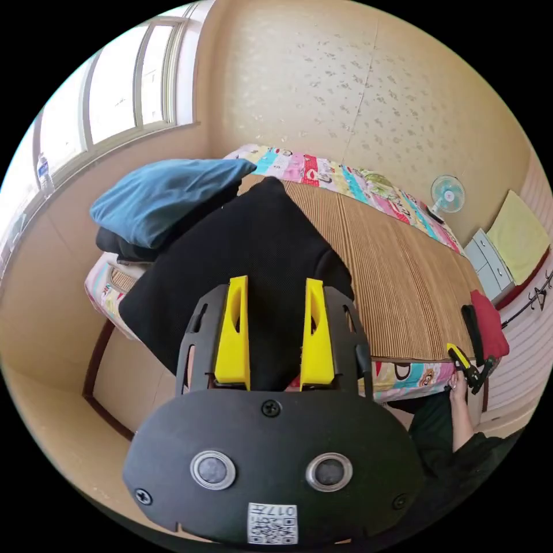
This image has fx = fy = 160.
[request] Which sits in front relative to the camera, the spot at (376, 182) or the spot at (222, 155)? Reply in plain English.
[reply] Pretty sure it's the spot at (376, 182).
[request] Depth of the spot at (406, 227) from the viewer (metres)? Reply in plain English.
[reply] Estimated at 1.00m.
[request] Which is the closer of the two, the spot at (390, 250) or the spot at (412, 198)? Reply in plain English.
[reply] Closer: the spot at (390, 250)
